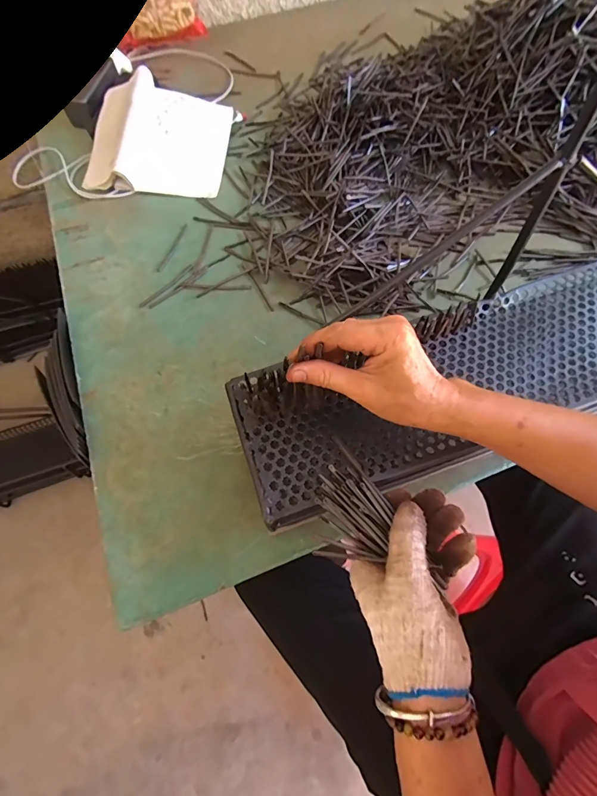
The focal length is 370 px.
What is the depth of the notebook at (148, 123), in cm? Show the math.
Edge pixels: (140, 66), (110, 188)
Real size: about 20.7 cm
Size in pixels = sqrt((140 - 110)^2 + (188 - 66)^2) = 126 px
Distance = focal length * real size / size in pixels = 370 * 20.7 / 126 = 60.8 cm
